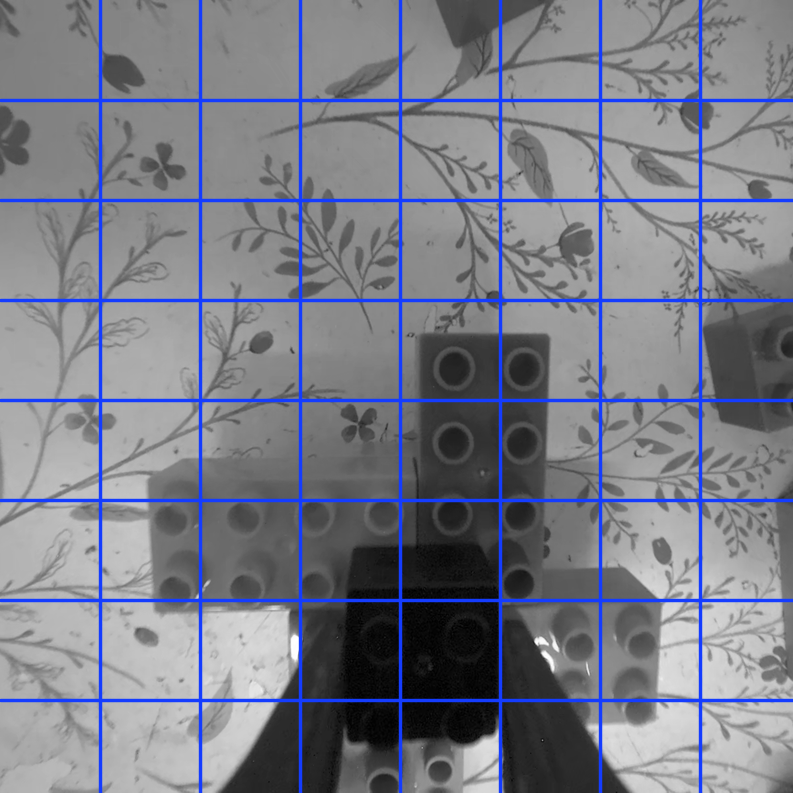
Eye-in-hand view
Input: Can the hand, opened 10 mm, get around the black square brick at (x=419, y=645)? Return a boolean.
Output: false
